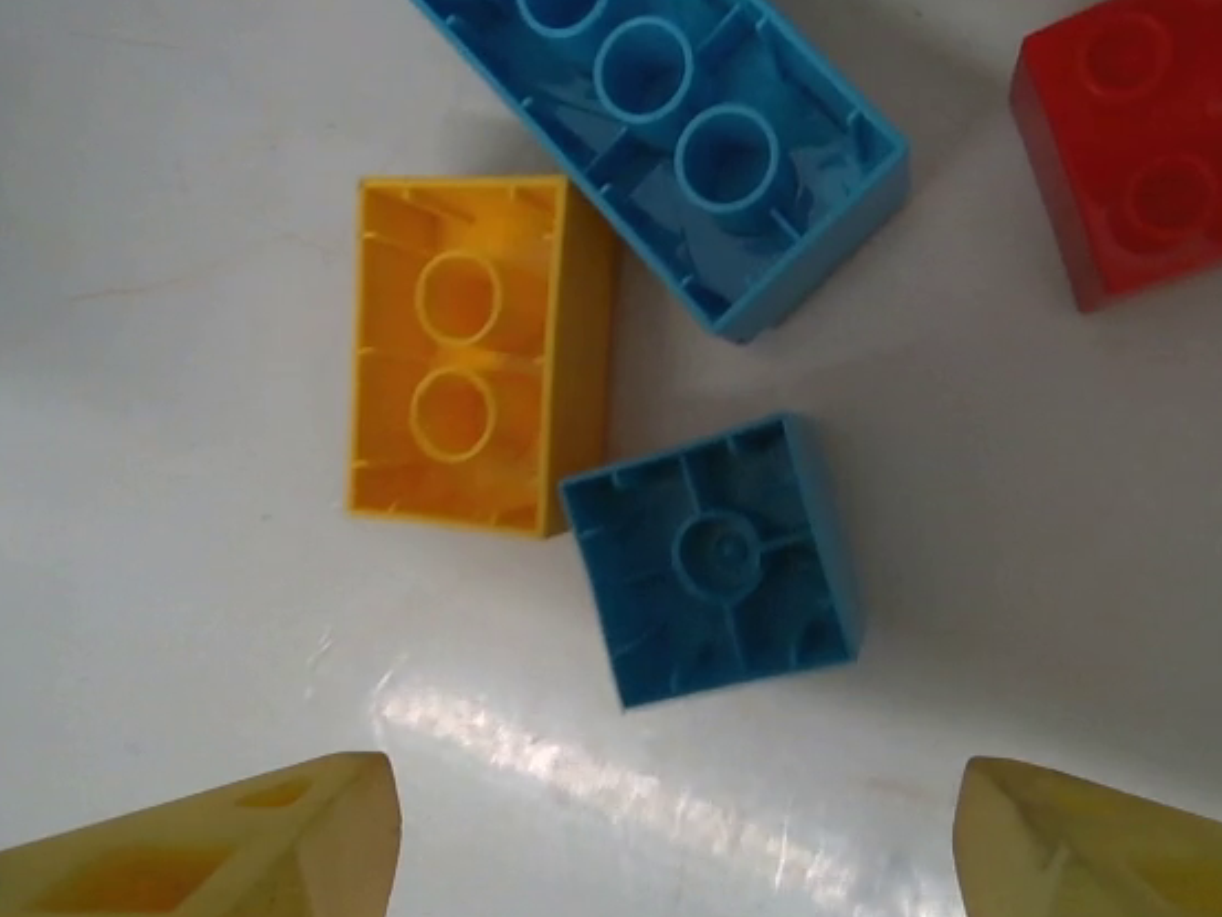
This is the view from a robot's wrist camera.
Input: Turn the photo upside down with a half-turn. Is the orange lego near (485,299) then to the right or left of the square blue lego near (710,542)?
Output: right
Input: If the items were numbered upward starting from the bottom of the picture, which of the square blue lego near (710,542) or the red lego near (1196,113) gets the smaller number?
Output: the square blue lego
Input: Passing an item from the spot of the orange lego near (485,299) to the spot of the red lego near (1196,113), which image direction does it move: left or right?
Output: right
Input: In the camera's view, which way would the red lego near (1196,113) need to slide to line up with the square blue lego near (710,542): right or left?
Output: left
